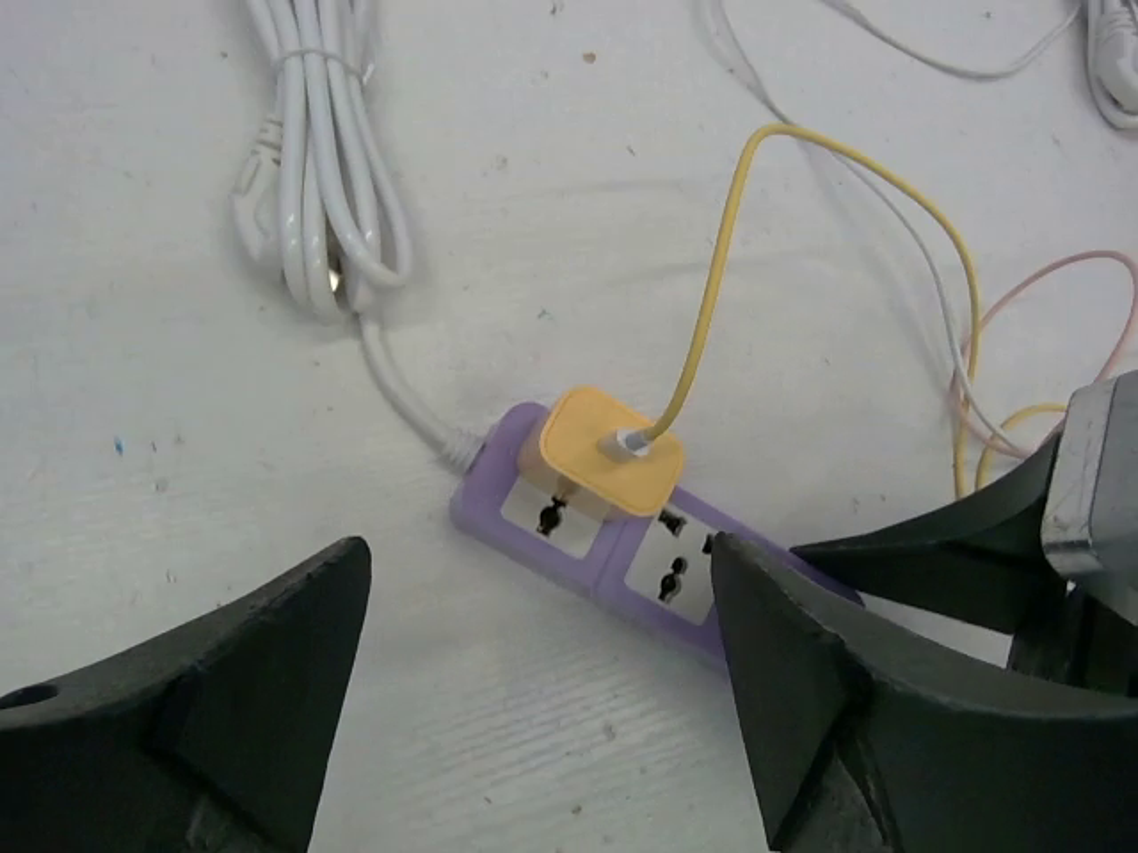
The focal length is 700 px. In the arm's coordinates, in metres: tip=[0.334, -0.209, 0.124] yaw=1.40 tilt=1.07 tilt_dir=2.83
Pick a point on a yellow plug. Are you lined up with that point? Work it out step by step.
Yellow plug: at (562, 457)
Where the gripper would land if lowered straight down: (480, 559)
Error right in the picture ≈ 0.014 m
Error up in the picture ≈ 0.027 m
Picture right, in the arm's axes = (cos(yaw), sin(yaw)) = (cos(1.40), sin(1.40)) = (0.170, 0.985)
Picture up, in the arm's axes = (-sin(yaw), cos(yaw)) = (-0.985, 0.170)
Move = error right × picture right + error up × picture up = 0.014 × (0.170, 0.985) + 0.027 × (-0.985, 0.170) = (-0.024, 0.018) m
New position = tip + move = (0.334, -0.209) + (-0.024, 0.018) = (0.310, -0.191) m
Length of the move = √((-0.024)² + 0.018²) = 0.030 m
Lined up (within 0.02 m)? 0.030 ≥ 0.02, so no
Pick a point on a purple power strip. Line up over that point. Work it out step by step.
Purple power strip: at (594, 576)
Where the gripper would land if lowered straight down: (480, 559)
Error right in the picture ≈ 0.037 m
Error up in the picture ≈ -0.007 m
Picture right, in the arm's axes = (cos(yaw), sin(yaw)) = (cos(1.40), sin(1.40)) = (0.170, 0.985)
Picture up, in the arm's axes = (-sin(yaw), cos(yaw)) = (-0.985, 0.170)
Move = error right × picture right + error up × picture up = 0.037 × (0.170, 0.985) + (-0.007) × (-0.985, 0.170) = (0.013, 0.035) m
New position = tip + move = (0.334, -0.209) + (0.013, 0.035) = (0.347, -0.174) m
Length of the move = √(0.013² + 0.035²) = 0.037 m
Lined up before moving (within 0.02 m)? 0.037 ≥ 0.02, so no
